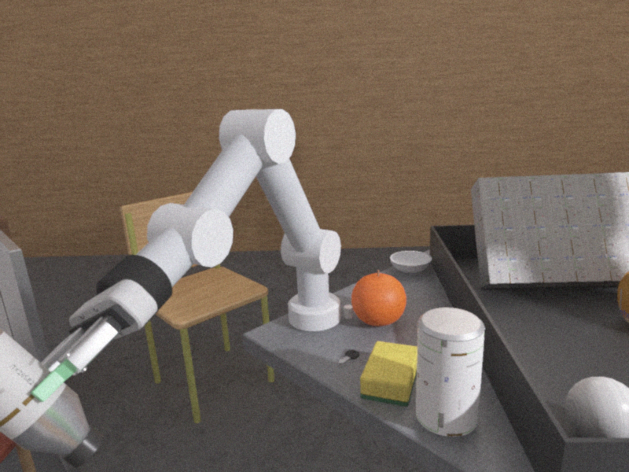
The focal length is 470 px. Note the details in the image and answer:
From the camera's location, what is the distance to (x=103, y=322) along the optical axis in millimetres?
373

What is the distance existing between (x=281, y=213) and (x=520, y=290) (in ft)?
1.497

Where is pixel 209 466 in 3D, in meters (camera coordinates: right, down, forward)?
(-0.379, 0.830, 1.681)

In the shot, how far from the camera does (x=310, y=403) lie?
198.5 cm

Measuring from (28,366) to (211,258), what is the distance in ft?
0.645

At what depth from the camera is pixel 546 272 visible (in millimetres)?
768

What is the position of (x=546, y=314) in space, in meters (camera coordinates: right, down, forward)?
(0.361, 0.121, 0.723)

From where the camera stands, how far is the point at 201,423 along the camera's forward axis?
1.896 metres

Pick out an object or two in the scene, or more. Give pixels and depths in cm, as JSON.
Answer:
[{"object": "bowl", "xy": [410, 260], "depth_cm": 94.9}, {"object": "key", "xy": [349, 355], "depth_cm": 64.0}, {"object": "sponge", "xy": [389, 374], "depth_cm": 55.1}, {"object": "bottle", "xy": [38, 418], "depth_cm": 34.8}]

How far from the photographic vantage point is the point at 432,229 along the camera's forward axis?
36.33 inches

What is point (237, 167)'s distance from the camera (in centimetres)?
52.7

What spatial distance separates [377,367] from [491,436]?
0.466ft

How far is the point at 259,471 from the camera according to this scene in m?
1.645

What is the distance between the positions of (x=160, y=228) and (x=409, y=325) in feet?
1.337

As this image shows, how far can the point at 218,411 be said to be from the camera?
1960 millimetres

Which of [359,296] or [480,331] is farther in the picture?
[359,296]

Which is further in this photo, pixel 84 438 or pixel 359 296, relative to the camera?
pixel 359 296

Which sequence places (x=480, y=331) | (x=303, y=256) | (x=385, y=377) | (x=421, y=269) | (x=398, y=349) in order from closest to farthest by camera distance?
(x=480, y=331), (x=385, y=377), (x=398, y=349), (x=303, y=256), (x=421, y=269)
